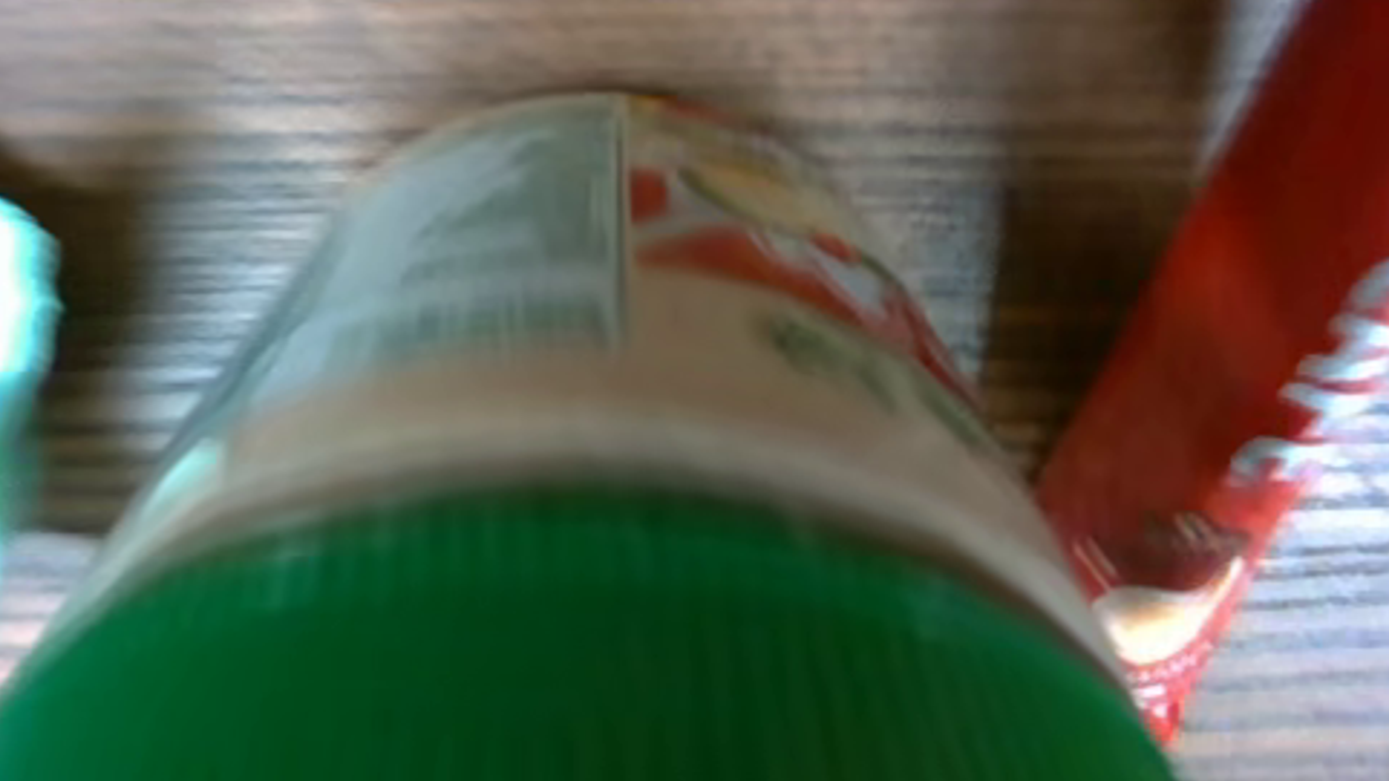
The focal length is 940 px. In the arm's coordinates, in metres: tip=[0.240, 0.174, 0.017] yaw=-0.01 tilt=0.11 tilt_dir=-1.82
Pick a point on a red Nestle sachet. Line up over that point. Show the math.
Red Nestle sachet: at (1344, 226)
Where the gripper would land: (581, 500)
Gap right in the image ≈ 0.054 m
Gap up in the image ≈ 0.052 m
Image right, in the arm's axes = (cos(yaw), sin(yaw)) = (cos(-0.01), sin(-0.01)) = (1.000, -0.010)
Image up, in the arm's axes = (-sin(yaw), cos(yaw)) = (0.010, 1.000)
Move = gap right × image right + gap up × image up = 0.054 × (1.000, -0.010) + 0.052 × (0.010, 1.000) = (0.055, 0.051) m
New position = tip + move = (0.240, 0.174) + (0.055, 0.051) = (0.295, 0.225) m
Length of the move = √(0.055² + 0.051²) = 0.075 m
Lined up already (within 0.02 m)? 0.075 ≥ 0.02, so no
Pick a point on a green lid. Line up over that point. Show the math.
Green lid: at (557, 670)
Where the gripper would land: (581, 500)
Gap right in the image ≈ 0.001 m
Gap up in the image ≈ 0.042 m (measured in the arm's xy plane; from this camera angle, the point appears below the landing spot)
Image right, in the arm's axes = (cos(yaw), sin(yaw)) = (cos(-0.01), sin(-0.01)) = (1.000, -0.010)
Image up, in the arm's axes = (-sin(yaw), cos(yaw)) = (0.010, 1.000)
Move = gap right × image right + gap up × image up = 0.001 × (1.000, -0.010) + 0.042 × (0.010, 1.000) = (0.001, 0.042) m
New position = tip + move = (0.240, 0.174) + (0.001, 0.042) = (0.241, 0.216) m
Length of the move = √(0.001² + 0.042²) = 0.042 m
Lined up already (within 0.02 m)? 0.042 ≥ 0.02, so no
